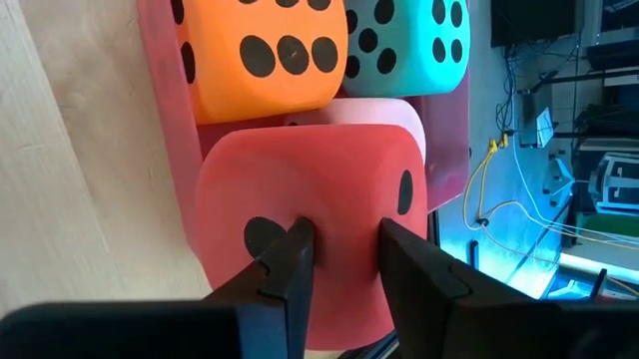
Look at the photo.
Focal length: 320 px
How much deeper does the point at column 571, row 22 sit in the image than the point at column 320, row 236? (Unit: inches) 73.7 in.
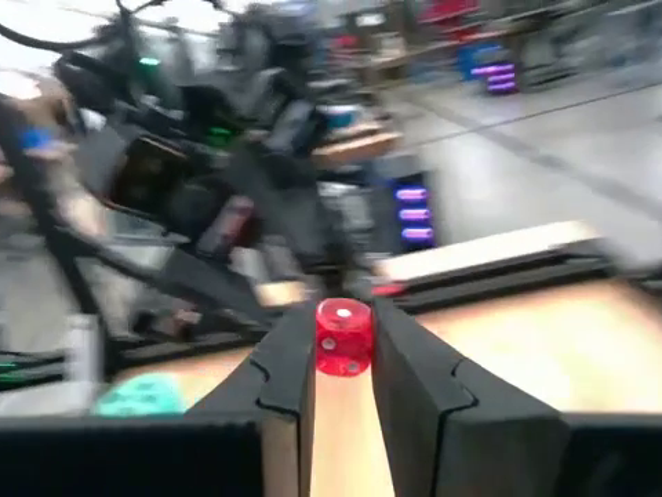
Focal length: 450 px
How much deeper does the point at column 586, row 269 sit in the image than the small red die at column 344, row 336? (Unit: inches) 20.2 in.
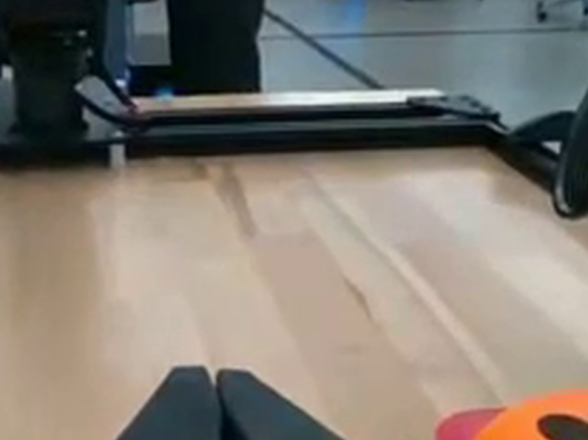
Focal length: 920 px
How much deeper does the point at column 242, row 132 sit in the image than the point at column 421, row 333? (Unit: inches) 10.7 in.
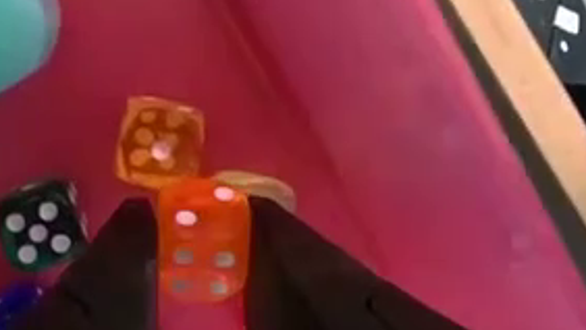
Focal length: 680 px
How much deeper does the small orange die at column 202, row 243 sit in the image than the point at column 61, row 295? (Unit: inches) 1.2 in.
